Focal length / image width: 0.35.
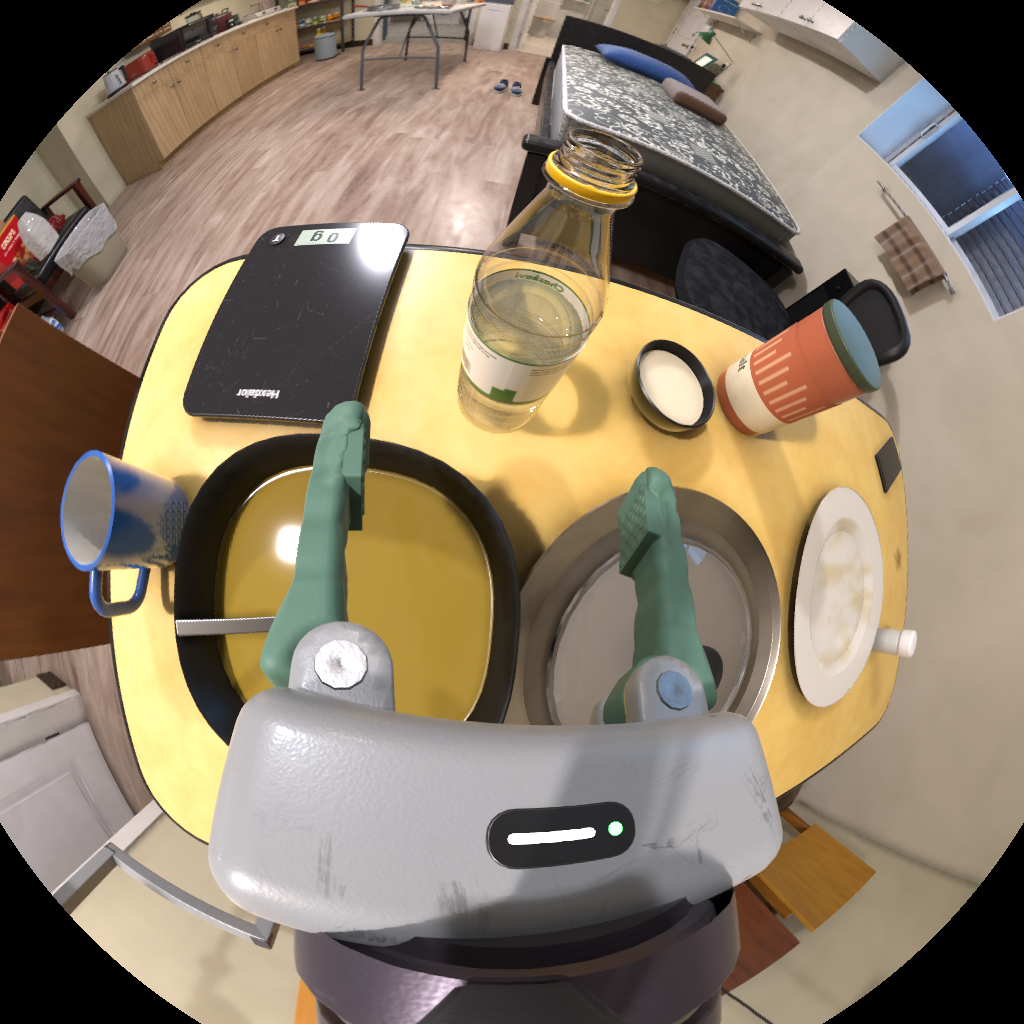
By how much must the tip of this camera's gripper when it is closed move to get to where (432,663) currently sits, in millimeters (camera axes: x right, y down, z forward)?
(-47, 112, 73)

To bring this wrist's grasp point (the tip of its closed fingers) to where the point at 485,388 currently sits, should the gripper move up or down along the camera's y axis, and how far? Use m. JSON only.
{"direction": "up", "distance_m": 0.053}

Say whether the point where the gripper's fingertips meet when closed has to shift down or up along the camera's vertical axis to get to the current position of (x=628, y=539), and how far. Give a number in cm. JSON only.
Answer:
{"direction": "down", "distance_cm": 2.8}

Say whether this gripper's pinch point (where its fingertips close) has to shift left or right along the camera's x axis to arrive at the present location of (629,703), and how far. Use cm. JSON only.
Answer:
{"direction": "right", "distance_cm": 2.6}

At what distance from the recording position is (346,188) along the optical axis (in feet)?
3.459

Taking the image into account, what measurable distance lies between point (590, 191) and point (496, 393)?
129 millimetres

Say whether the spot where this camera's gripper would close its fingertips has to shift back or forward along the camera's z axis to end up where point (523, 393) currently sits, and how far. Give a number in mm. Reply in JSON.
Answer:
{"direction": "forward", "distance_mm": 60}

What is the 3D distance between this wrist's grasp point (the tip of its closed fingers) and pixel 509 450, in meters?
0.140

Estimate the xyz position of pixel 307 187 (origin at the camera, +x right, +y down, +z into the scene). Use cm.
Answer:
(-97.5, -154.7, 101.9)

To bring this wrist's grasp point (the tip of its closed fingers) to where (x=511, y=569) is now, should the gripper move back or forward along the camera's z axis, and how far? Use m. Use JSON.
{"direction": "forward", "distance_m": 0.052}

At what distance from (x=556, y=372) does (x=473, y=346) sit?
4.5 cm

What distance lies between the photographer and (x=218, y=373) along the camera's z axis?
0.213m

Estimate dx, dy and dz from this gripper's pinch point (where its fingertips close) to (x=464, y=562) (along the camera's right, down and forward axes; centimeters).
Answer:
(-2.6, 4.9, 8.4)

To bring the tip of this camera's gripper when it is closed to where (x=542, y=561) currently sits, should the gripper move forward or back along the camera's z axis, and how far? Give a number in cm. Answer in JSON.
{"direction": "forward", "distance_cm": 11.4}

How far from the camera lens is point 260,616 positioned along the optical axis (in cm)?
17.5

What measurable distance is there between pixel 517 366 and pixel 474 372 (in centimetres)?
3.6

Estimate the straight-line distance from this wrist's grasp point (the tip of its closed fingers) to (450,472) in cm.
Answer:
5.9

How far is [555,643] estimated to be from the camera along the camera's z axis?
0.250 meters

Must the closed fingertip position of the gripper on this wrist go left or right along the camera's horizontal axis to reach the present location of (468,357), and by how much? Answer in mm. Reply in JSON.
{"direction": "left", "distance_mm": 21}

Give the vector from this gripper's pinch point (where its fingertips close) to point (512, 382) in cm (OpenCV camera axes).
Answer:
(0.3, -5.0, 4.7)
